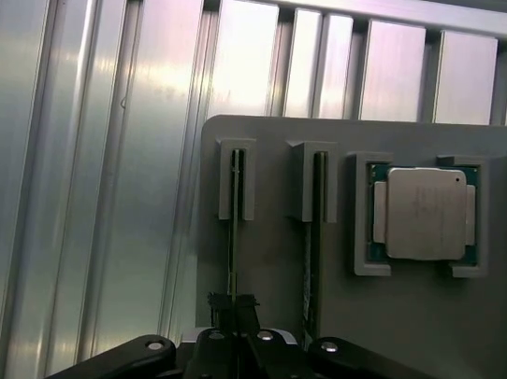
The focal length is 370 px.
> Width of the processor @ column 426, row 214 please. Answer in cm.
5.1 cm
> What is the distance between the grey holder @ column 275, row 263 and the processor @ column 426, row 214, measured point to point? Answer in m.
0.075 m
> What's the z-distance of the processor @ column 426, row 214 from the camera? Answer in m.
0.172 m
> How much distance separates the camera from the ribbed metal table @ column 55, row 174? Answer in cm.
18.6 cm
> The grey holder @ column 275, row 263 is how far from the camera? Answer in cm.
18.2 cm
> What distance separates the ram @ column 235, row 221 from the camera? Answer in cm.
16.3 cm
